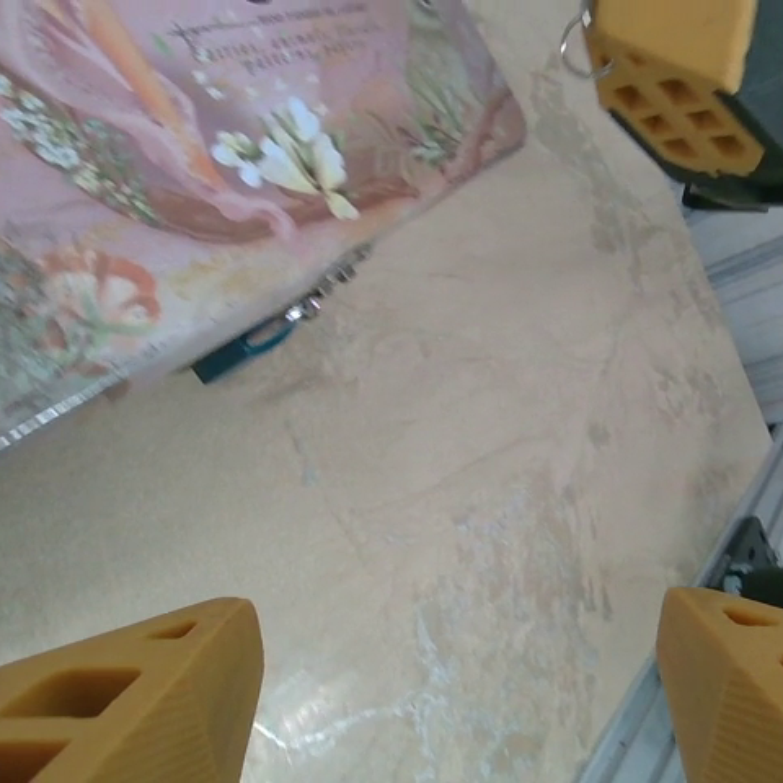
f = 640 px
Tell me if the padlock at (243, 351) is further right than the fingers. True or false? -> false
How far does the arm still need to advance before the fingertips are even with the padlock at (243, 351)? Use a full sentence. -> Counting only the direction the gripper points, the padlock at (243, 351) is ahead of the jaw tips by 4.1 inches.
